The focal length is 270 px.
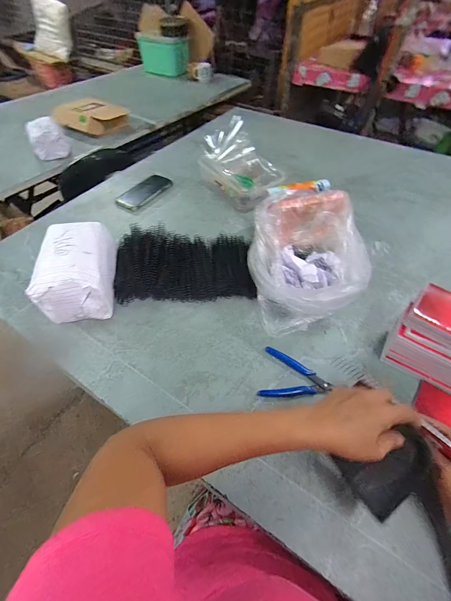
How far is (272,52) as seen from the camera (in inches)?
79.46

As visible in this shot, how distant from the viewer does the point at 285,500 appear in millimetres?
357

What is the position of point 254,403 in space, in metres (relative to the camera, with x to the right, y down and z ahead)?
(0.046, 0.165, 0.430)

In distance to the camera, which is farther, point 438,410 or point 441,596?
point 438,410

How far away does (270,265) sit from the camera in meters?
0.525

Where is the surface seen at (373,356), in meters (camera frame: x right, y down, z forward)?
(0.263, 0.100, 0.477)

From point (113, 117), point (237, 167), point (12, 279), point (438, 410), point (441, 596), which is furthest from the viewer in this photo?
point (113, 117)

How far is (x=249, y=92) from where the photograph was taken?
7.377ft

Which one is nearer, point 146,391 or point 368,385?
point 368,385

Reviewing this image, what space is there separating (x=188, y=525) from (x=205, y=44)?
2961mm

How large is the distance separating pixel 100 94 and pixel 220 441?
2.081m

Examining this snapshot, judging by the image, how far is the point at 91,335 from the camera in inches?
19.68

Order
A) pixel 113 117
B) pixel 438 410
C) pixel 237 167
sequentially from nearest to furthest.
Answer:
1. pixel 438 410
2. pixel 237 167
3. pixel 113 117

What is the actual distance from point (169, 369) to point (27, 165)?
1389 mm

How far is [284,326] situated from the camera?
492 millimetres

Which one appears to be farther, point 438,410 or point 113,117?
point 113,117

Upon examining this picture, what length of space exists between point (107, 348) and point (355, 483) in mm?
425

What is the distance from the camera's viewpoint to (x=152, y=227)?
1.905 feet

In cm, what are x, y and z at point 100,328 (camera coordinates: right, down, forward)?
(-23.6, 5.3, 50.8)

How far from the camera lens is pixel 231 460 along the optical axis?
0.887 ft

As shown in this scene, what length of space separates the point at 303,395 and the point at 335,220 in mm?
360

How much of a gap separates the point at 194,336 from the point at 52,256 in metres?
0.288

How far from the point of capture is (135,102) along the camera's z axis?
1625 mm
